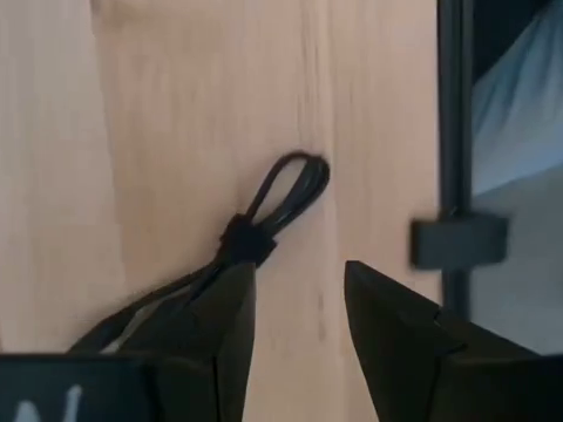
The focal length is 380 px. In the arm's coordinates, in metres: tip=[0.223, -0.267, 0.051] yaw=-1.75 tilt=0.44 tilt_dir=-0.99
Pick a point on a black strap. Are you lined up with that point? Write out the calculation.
Black strap: pixel (248, 242)
Spot straight below the gripper: (253, 254)
Offset right in the picture ≈ -0.002 m
Offset up in the picture ≈ 0.006 m
Picture right, in the arm's axes = (cos(yaw), sin(yaw)) = (cos(-1.75), sin(-1.75)) = (-0.178, -0.984)
Picture up, in the arm's axes = (-sin(yaw), cos(yaw)) = (0.984, -0.178)
Move = offset right · picture right + offset up · picture up = -0.002 · (-0.178, -0.984) + 0.006 · (0.984, -0.178) = (0.006, 0.001) m
New position = tip + move = (0.223, -0.267) + (0.006, 0.001) = (0.229, -0.266) m
Length of the move = √(0.006² + 0.001²) = 0.006 m
Lined up (within 0.02 m)? 0.006 < 0.02, so yes
